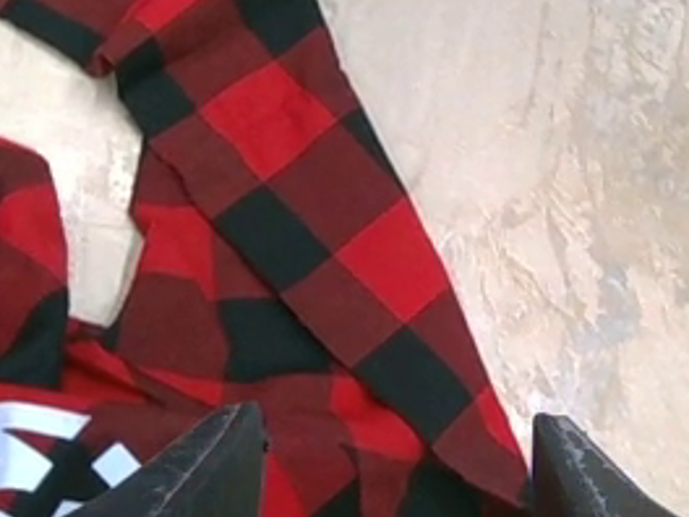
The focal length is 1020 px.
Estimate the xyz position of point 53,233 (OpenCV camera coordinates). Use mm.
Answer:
(-95, -8, 347)

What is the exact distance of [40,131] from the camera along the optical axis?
0.39m

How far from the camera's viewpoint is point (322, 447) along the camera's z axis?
0.32 meters

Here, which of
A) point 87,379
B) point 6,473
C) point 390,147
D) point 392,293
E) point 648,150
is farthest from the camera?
point 648,150

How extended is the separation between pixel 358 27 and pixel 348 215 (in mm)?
94

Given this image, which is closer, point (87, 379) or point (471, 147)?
point (87, 379)

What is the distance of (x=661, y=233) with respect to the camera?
17.69 inches

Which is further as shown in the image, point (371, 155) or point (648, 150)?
point (648, 150)

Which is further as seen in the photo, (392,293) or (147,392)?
(392,293)

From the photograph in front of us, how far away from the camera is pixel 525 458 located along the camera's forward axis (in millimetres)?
391

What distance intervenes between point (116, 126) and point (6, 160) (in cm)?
4.6

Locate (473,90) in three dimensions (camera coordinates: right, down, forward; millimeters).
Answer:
(57, -74, 446)

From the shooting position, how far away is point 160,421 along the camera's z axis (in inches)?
11.46

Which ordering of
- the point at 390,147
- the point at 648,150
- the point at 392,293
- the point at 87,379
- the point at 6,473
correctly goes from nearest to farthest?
the point at 6,473 → the point at 87,379 → the point at 392,293 → the point at 390,147 → the point at 648,150

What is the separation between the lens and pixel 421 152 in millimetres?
428

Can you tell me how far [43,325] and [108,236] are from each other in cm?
6.8

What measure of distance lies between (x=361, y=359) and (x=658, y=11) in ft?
0.83

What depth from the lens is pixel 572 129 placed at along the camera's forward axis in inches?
17.89

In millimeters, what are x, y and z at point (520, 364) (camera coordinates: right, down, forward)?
(72, 43, 408)

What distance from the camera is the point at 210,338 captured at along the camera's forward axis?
360mm

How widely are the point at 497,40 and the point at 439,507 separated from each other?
213mm

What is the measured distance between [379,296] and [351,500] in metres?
0.08

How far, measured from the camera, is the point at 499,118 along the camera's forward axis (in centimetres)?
44.5
